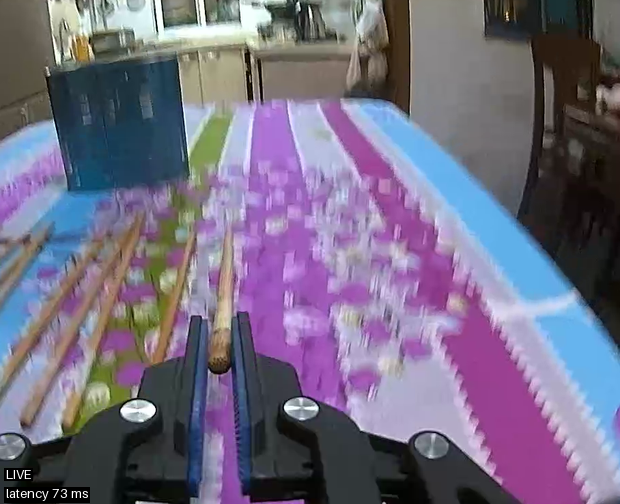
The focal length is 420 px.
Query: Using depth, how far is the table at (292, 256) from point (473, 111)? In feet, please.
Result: Approximately 5.2 ft.
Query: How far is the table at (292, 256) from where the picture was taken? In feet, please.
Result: Approximately 1.0 ft.
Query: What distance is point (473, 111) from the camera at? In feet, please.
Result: Approximately 5.3 ft.
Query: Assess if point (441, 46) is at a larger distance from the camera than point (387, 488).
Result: Yes.
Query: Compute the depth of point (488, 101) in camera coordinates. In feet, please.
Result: Approximately 5.3 ft.
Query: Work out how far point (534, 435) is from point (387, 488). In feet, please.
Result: Approximately 0.5 ft.
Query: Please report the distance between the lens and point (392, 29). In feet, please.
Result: Approximately 4.7 ft.
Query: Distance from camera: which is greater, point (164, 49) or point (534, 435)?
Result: Point (164, 49).
